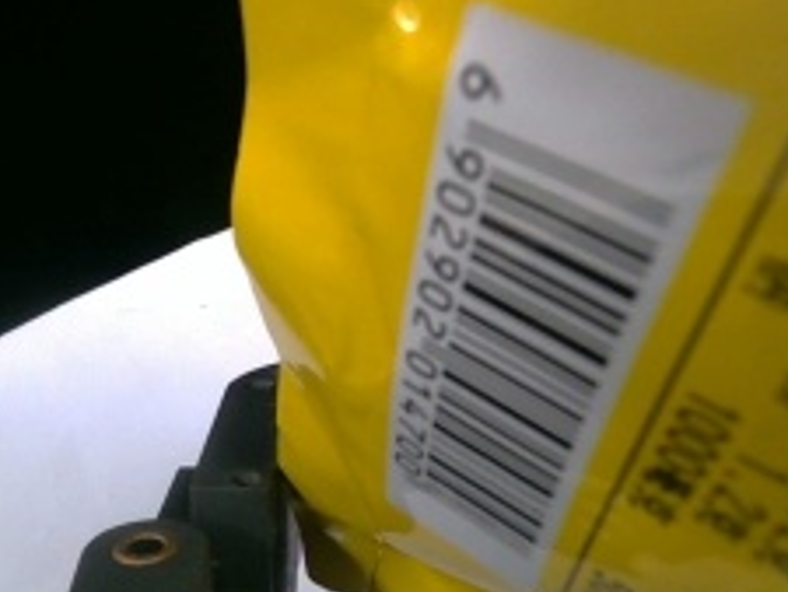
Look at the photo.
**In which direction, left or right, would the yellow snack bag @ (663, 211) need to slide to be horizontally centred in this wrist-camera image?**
left

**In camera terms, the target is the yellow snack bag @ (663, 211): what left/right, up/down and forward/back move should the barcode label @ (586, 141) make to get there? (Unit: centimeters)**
right 0.4 cm, then down 0.4 cm, then back 0.1 cm

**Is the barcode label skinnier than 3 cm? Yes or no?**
yes

